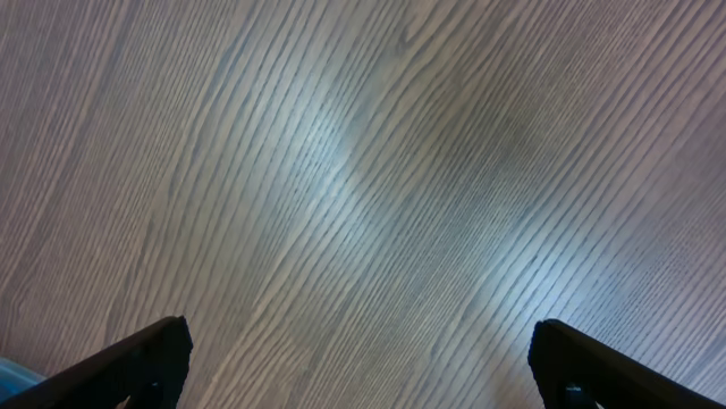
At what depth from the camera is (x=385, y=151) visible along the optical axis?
0.311 meters

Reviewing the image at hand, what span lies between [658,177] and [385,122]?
230mm

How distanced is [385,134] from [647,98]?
209 millimetres

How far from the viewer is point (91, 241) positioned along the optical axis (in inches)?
13.62

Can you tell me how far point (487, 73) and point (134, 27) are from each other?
11.49 inches

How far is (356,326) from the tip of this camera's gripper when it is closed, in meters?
0.264

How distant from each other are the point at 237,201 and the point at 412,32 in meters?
0.205

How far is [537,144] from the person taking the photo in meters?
0.301

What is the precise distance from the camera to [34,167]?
334 millimetres

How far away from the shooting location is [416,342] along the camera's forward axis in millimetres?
346

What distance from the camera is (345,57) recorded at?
297 millimetres

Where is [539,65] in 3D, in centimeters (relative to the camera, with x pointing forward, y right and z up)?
(28.8, 14.2, 10.9)

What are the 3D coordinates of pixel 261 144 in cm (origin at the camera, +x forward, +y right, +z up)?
(31.6, -8.4, 5.0)

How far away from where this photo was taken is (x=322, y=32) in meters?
0.294

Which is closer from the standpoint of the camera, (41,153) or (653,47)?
(653,47)

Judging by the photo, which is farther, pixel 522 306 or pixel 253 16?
pixel 522 306

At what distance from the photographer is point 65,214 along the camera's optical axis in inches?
13.45

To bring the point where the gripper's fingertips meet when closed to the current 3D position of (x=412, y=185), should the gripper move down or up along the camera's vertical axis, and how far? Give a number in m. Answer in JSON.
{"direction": "up", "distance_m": 0.050}

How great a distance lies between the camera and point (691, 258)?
12.29 inches

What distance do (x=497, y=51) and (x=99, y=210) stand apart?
376 mm

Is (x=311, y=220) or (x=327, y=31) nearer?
(x=327, y=31)

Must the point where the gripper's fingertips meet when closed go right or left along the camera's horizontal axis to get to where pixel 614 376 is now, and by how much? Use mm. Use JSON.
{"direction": "right", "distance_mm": 46}

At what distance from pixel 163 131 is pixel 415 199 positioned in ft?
0.744

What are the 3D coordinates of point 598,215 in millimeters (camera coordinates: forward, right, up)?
(310, 202, -10)

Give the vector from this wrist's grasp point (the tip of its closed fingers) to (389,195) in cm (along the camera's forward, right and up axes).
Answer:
(22.3, 2.6, 4.1)
